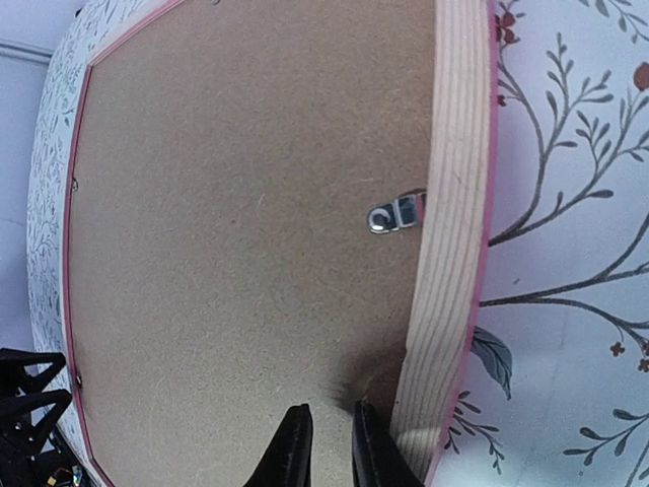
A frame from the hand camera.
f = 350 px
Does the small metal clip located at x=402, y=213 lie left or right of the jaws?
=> right
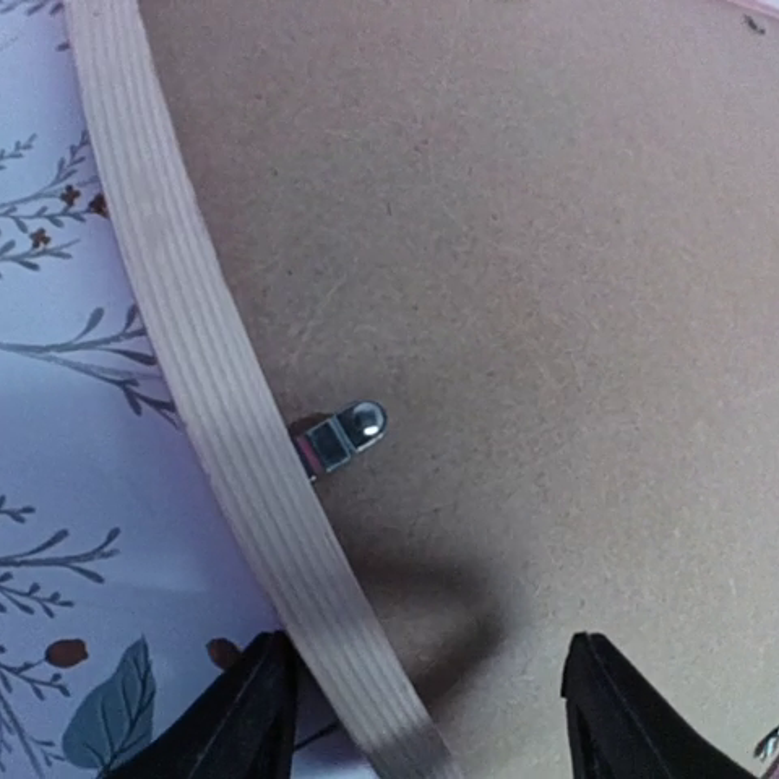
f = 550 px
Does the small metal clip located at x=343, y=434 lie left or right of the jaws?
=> left
